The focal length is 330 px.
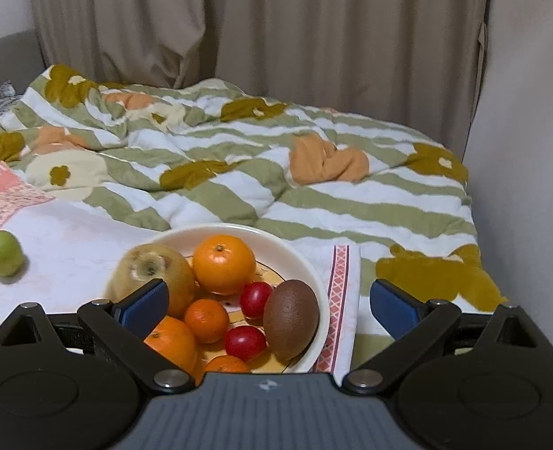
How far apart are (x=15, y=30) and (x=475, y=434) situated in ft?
6.614

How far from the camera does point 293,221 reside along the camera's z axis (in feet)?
2.359

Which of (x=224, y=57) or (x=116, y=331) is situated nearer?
(x=116, y=331)

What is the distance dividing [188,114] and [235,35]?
17.65 inches

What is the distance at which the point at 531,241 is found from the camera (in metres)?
0.637

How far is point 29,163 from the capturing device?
764 millimetres

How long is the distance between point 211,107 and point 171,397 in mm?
1158

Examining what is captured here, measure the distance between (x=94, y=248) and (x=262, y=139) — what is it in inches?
27.12

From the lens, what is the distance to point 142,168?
0.805 meters

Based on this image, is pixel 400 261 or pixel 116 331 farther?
pixel 400 261

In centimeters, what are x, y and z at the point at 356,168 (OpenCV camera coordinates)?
(21.0, -14.6, 84.3)

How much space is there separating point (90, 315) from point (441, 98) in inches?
55.78

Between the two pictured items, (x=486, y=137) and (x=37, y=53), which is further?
(x=37, y=53)

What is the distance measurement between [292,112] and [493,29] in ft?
2.688

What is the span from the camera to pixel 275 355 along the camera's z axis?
0.821 ft

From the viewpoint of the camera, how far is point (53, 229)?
0.366m

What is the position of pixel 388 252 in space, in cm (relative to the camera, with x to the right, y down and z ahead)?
(20.0, 5.0, 56.9)

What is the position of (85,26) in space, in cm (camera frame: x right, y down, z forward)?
(-92.6, -95.1, 119.1)

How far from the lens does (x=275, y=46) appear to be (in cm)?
123.4

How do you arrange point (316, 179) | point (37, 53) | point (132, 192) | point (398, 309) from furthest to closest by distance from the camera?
point (37, 53) > point (316, 179) > point (132, 192) > point (398, 309)

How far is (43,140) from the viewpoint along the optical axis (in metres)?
0.859

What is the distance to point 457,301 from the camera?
0.412 metres

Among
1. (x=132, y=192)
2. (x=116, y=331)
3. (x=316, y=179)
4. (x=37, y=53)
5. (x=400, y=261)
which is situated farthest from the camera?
(x=37, y=53)
